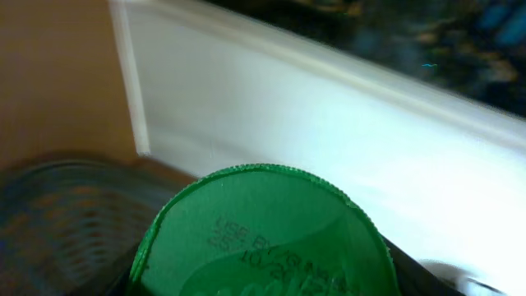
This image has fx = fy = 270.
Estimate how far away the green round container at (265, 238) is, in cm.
7.0
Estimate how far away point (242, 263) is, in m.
0.064
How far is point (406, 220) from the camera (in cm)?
55.3
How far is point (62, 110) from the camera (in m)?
0.372
